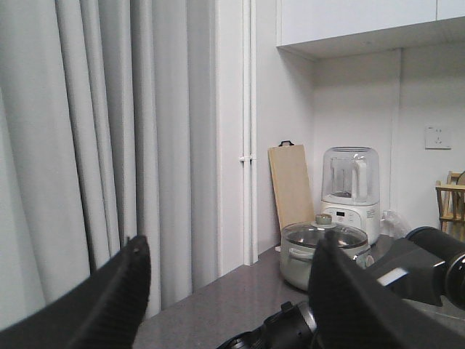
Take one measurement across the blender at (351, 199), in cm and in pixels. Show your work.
Real size ≈ 21.4 cm
Edges: (321, 199), (379, 199)
Size in the image = 379 - 321 = 58 px
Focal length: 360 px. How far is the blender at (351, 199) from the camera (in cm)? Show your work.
Distance = focal length · real size / size in the image = 360 · 21.4 / 58 = 132.8 cm
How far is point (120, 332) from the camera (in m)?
0.08
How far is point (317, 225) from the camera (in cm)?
108.9
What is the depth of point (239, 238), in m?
1.17
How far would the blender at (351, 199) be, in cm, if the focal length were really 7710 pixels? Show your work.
Distance = focal length · real size / size in the image = 7710 · 21.4 / 58 = 2844.7 cm
